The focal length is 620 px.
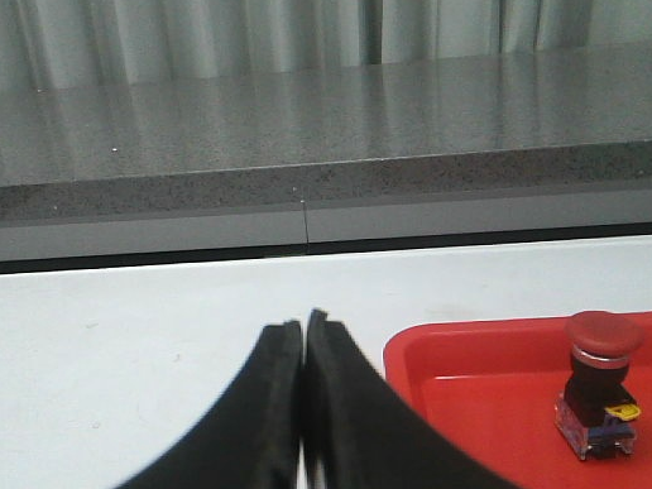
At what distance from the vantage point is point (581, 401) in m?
0.348

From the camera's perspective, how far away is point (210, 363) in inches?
18.65

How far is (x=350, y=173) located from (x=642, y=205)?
0.284 meters

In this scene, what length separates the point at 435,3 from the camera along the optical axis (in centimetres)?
115.3

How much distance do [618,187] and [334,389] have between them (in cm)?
58.4

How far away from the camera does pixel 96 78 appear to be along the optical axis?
114.9cm

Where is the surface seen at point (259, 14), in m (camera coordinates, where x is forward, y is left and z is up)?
(1.150, 0.125, 0.433)

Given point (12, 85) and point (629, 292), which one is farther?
point (12, 85)

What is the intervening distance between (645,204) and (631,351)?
337 mm

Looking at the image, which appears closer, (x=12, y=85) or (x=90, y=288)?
(x=90, y=288)

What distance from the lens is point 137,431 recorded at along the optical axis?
16.16 inches

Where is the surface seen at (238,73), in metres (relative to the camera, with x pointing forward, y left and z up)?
(1.185, 0.170, 0.331)

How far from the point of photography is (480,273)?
1.882 feet

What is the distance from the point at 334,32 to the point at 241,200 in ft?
2.230

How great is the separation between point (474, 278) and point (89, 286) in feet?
1.211

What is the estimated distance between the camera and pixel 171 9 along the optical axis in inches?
43.73

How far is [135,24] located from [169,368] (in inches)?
32.38

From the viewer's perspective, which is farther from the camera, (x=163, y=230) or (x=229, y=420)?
(x=163, y=230)

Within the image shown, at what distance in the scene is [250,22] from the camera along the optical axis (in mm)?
1164

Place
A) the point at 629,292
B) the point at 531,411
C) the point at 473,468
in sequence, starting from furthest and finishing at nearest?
the point at 629,292
the point at 531,411
the point at 473,468

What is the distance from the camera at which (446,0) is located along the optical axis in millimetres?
1140

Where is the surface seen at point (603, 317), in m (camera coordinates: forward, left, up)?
(0.350, -0.152, -0.040)

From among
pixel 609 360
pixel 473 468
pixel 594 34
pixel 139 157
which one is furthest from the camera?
pixel 594 34
